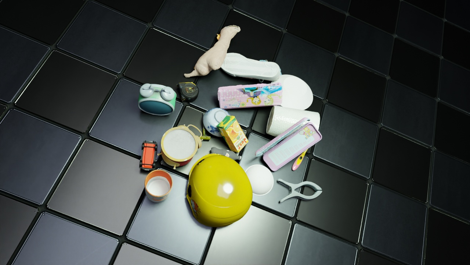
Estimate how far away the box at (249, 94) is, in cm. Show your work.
Edge pixels: (217, 98), (282, 93)
Physical size: about 23.8 cm
Size in pixels = sqrt((282 - 217)^2 + (98 - 93)^2) = 65 px
Focal length: about 340 px
Depth = focal length * physical size / size in pixels = 340 * 23.8 / 65 = 124.5 cm
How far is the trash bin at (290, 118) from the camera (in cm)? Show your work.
Edge pixels: (267, 119), (319, 127)
Physical size: about 18.8 cm
Size in pixels = sqrt((319 - 267)^2 + (127 - 119)^2) = 53 px
Depth = focal length * physical size / size in pixels = 340 * 18.8 / 53 = 120.6 cm
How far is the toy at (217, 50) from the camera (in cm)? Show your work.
Edge pixels: (238, 26), (197, 76)
Physical size: about 24.6 cm
Size in pixels = sqrt((238 - 197)^2 + (76 - 26)^2) = 65 px
Depth = focal length * physical size / size in pixels = 340 * 24.6 / 65 = 128.7 cm
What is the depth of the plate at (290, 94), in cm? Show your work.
Edge pixels: (272, 82), (311, 103)
Physical size: about 17.1 cm
Size in pixels = sqrt((311 - 272)^2 + (103 - 82)^2) = 44 px
Depth = focal length * physical size / size in pixels = 340 * 17.1 / 44 = 132.1 cm
